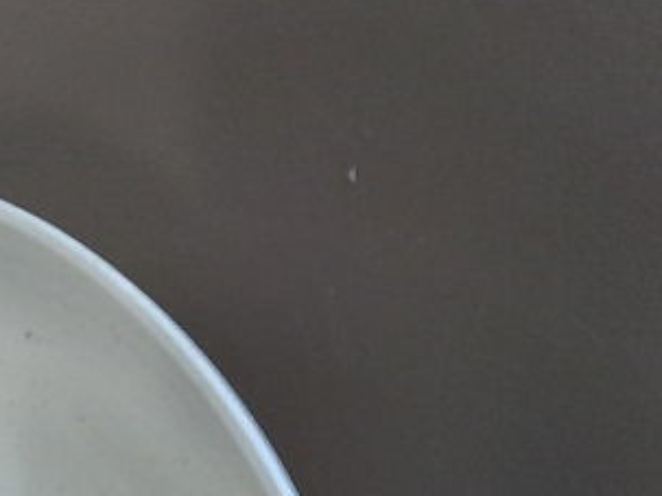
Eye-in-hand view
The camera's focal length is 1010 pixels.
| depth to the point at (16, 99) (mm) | 217 |
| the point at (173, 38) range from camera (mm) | 201 |
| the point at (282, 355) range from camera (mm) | 191 |
